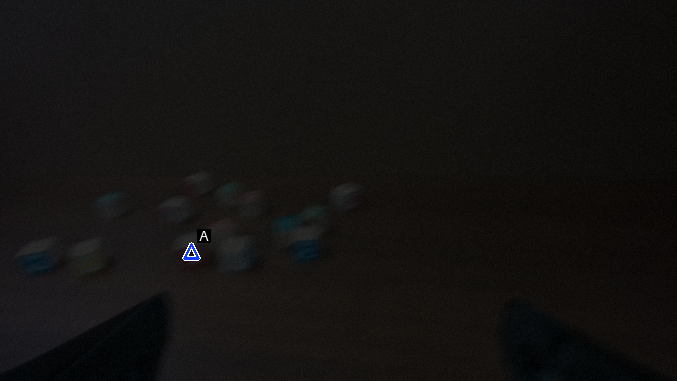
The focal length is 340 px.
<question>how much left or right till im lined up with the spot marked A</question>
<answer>From here, 7.0 inches to the left.</answer>
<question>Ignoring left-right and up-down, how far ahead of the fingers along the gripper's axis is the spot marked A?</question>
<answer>10.9 inches from the fingertips.</answer>
